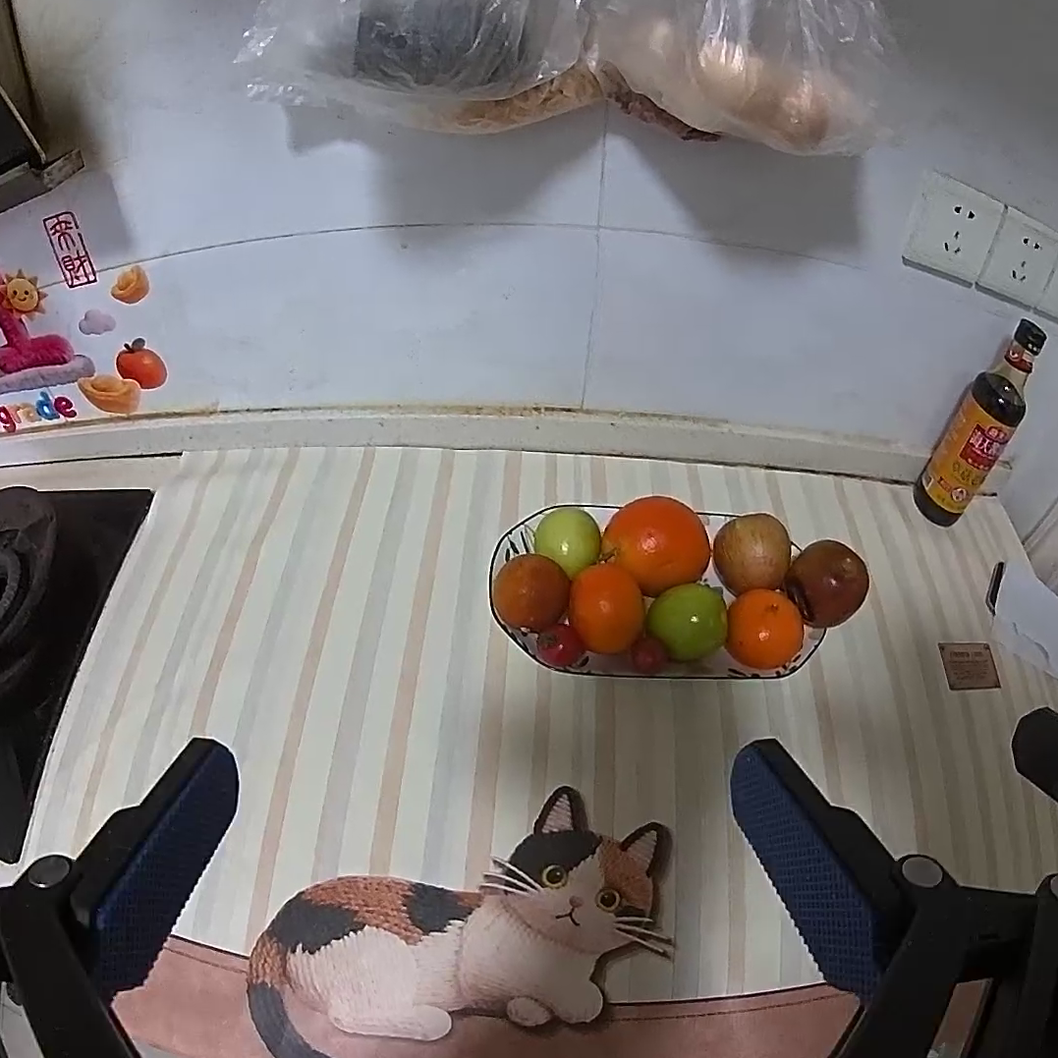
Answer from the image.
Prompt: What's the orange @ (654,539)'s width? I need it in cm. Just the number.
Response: 7.7

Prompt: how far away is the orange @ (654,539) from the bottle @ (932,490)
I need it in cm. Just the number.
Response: 35.4

